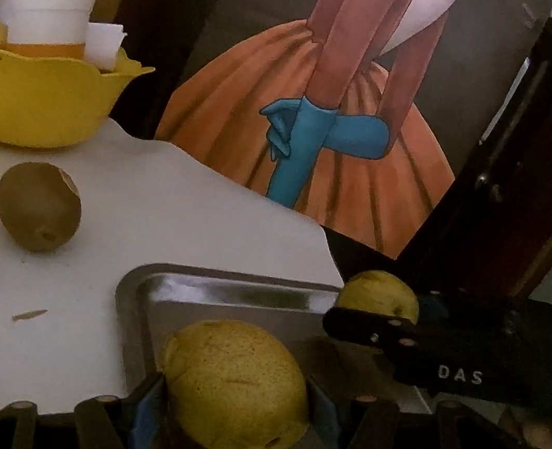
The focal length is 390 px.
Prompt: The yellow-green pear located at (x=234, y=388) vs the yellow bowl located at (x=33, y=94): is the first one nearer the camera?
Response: Yes.

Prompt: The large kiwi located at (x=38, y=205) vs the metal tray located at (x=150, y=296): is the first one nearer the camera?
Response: Yes.

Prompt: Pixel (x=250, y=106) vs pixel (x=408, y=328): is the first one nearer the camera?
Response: No.

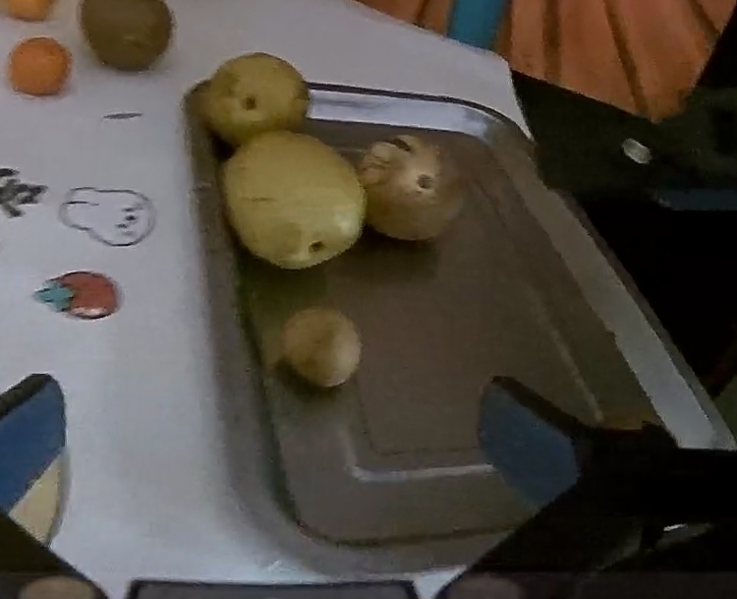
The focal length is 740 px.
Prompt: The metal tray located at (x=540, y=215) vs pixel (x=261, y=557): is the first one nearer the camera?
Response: No.

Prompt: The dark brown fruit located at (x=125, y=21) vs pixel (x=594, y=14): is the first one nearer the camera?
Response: Yes.

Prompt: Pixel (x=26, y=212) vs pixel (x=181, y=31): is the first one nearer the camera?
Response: Yes.

